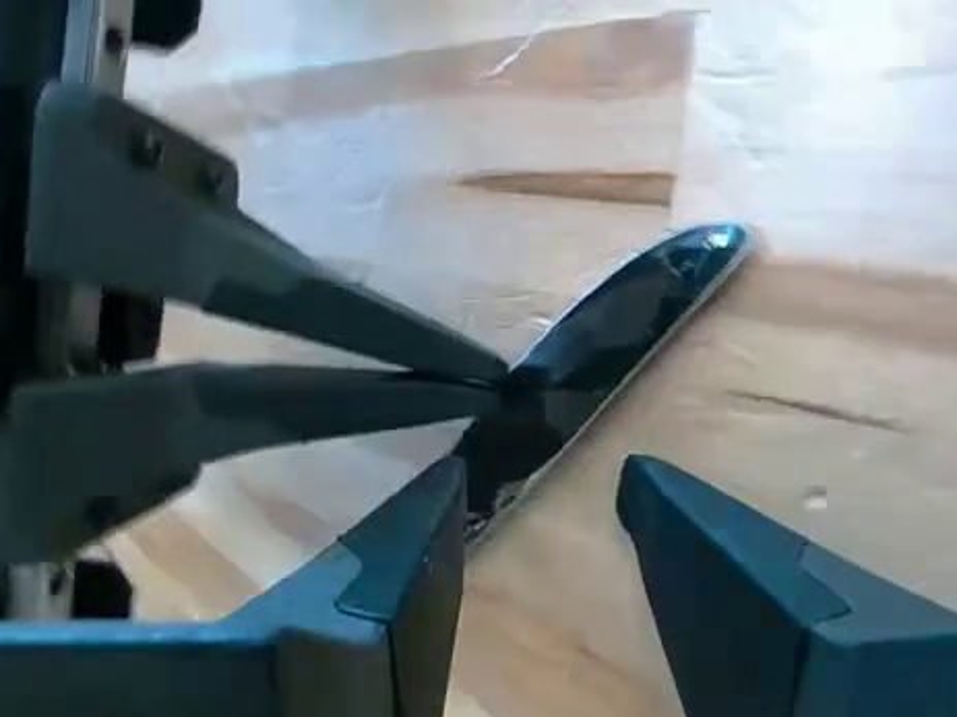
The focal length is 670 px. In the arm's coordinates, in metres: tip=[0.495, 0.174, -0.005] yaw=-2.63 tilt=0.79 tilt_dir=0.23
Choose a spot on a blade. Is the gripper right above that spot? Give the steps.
Blade: pixel (600, 344)
Where the gripper would land: (578, 481)
Error right in the image: about 0.005 m
Error up in the image: about 0.023 m
Image right, in the arm's axes = (cos(yaw), sin(yaw)) = (cos(-2.63), sin(-2.63)) = (-0.872, -0.490)
Image up, in the arm's axes = (-sin(yaw), cos(yaw)) = (0.490, -0.872)
Move = error right * image right + error up * image up = 0.005 * (-0.872, -0.490) + 0.023 * (0.490, -0.872) = (0.007, -0.023) m
Goal = tip + move = (0.495, 0.174) + (0.007, -0.023) = (0.502, 0.151) m
Distance to move = sqrt(0.007^2 + (-0.023)^2) = 0.024 m
Lined up (within 0.02 m)? 0.024 >= 0.02, so no
